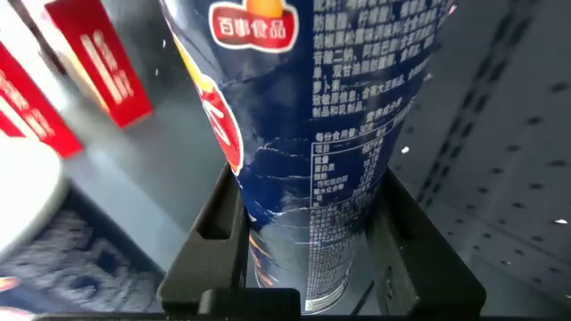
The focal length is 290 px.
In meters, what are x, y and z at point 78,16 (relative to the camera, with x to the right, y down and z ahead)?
(-0.222, -0.155, 0.311)

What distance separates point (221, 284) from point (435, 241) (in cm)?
5.9

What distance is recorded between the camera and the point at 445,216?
0.267 m

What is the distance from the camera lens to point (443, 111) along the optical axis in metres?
0.212

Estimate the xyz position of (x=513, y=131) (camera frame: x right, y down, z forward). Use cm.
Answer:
(14.6, -1.9, 18.8)

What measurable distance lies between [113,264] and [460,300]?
0.508 ft

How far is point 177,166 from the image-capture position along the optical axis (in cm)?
42.4

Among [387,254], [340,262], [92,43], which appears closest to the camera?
[387,254]

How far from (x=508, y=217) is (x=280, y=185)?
0.232 meters

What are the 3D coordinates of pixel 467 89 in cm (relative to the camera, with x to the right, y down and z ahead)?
(11.9, -4.7, 19.2)

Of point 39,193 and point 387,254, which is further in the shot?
point 39,193

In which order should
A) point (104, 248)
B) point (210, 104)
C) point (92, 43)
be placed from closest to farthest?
point (210, 104)
point (104, 248)
point (92, 43)

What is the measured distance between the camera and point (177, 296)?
7.0 centimetres

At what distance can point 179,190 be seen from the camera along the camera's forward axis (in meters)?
0.393

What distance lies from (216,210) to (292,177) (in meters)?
0.037

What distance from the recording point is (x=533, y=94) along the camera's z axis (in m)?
0.170

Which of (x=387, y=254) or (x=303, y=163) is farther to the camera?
(x=387, y=254)

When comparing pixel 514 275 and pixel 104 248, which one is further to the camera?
pixel 514 275

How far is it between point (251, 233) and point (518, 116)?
7.18 inches

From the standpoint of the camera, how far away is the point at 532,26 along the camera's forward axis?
0.153 metres

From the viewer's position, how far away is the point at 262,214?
0.284 feet

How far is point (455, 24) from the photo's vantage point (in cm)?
17.6

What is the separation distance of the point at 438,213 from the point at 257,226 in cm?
23.2
